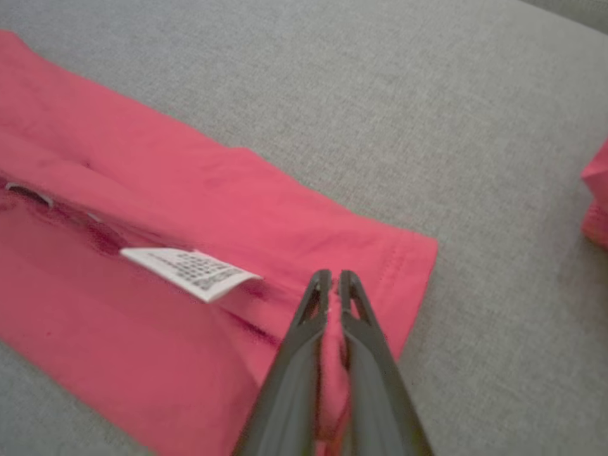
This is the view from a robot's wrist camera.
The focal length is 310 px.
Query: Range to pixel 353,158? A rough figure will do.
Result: About 0.17m.
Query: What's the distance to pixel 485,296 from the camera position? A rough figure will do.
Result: About 0.13m from the camera.
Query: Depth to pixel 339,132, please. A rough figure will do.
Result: About 0.18m.
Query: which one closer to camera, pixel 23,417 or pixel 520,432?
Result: Looks like pixel 520,432.
